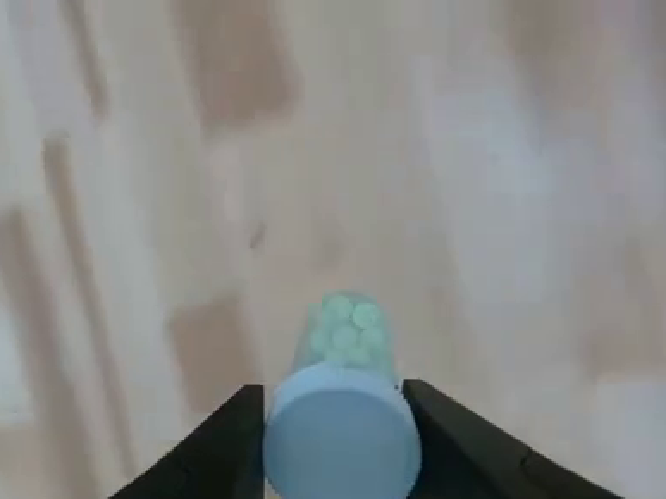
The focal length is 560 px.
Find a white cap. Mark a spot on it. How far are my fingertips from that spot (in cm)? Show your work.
Where the fingertips would meet: pixel (327, 407), depth: about 10.9 cm
White cap: pixel (343, 451), depth: about 8.8 cm
Forward = object depth - fingertip depth = 8.8 - 10.9 = -2.1 cm
Right of the fingertips: about 0.1 cm
Down from the fingertips: about 0.4 cm
Distance = sqrt(forward^2 + right^2 + down^2) = sqrt((-2.1)^2 + 0.1^2 + 0.4^2) = 2.1 cm
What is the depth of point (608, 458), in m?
0.23
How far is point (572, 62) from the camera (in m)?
0.22
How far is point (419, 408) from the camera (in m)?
0.09
